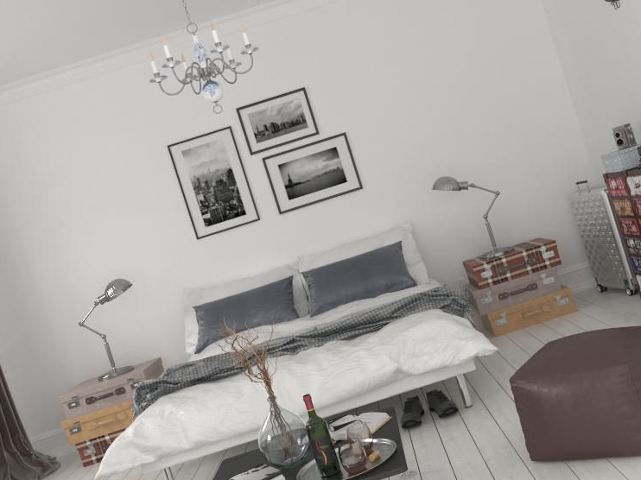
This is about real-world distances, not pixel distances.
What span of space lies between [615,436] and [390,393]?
144cm

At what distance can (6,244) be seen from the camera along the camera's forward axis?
6.46 m

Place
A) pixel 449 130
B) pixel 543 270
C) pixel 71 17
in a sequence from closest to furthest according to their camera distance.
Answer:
1. pixel 71 17
2. pixel 543 270
3. pixel 449 130

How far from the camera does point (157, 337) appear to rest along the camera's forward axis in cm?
644

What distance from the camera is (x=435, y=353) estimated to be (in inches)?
156

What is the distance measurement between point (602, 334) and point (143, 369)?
3639 millimetres

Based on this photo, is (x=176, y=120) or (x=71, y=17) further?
(x=176, y=120)

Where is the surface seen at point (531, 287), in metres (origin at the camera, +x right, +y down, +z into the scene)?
(1.56, 0.35, 5.59)

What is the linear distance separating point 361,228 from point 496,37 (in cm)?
193

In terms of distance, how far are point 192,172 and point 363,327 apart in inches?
99.2

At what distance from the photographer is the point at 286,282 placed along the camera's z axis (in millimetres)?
5954

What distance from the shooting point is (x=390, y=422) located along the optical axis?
325cm

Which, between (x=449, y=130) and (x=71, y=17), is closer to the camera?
(x=71, y=17)

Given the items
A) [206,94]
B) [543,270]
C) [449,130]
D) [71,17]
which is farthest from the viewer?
[449,130]

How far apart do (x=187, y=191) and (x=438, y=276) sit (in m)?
2.19

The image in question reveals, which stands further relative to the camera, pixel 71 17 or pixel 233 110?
pixel 233 110

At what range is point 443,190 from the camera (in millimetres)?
5737

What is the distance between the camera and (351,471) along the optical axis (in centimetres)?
277

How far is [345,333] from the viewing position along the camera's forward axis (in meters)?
4.46

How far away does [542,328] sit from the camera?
5.41 metres

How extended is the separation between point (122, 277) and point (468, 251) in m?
2.87

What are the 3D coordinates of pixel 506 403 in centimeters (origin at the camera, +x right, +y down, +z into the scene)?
(98, 86, 402)

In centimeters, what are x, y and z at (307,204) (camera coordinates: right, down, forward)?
(-10, -30, 634)
